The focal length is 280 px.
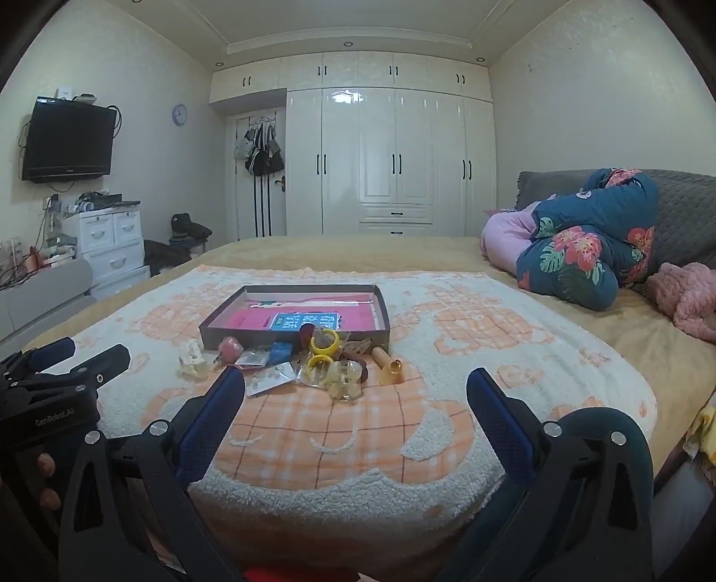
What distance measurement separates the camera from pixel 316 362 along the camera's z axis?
0.336 metres

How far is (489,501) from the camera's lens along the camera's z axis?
164 millimetres

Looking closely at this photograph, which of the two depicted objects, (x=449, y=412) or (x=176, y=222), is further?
(x=176, y=222)

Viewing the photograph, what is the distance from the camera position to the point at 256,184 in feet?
10.640

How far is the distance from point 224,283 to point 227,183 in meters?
3.201

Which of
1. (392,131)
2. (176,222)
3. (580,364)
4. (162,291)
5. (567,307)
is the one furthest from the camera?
(392,131)

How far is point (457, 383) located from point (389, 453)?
13.5cm

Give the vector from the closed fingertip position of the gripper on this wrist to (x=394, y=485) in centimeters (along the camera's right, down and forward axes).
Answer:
(3.2, 12.7, 6.3)

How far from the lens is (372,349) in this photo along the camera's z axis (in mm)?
400

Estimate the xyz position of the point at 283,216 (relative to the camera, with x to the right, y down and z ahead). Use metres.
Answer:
(-0.920, -0.994, 3.341)

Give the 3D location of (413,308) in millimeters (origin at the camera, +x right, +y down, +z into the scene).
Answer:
(121, 29, 562)

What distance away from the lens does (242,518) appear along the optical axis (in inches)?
6.45

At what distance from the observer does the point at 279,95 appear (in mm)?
2553

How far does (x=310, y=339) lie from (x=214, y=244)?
3288 mm

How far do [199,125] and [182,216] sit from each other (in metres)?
1.185

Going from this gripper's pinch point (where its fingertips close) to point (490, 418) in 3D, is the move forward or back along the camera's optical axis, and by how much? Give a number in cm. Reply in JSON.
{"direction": "back", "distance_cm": 4.5}

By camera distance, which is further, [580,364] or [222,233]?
[222,233]

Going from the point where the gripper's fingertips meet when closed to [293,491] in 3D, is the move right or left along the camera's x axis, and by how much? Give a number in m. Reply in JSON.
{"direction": "left", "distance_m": 0.054}

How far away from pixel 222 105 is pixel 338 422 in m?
3.762

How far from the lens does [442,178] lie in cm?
271.8

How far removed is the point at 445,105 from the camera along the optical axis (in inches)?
96.39

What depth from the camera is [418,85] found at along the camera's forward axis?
7.797 ft

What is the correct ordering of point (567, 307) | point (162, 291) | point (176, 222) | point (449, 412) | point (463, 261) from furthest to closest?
point (176, 222)
point (463, 261)
point (162, 291)
point (567, 307)
point (449, 412)

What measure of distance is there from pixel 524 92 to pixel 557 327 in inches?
106.12

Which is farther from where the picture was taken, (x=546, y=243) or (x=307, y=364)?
(x=546, y=243)

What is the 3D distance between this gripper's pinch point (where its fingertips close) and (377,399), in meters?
0.184

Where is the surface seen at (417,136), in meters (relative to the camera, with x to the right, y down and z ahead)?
(0.673, -1.716, 2.585)
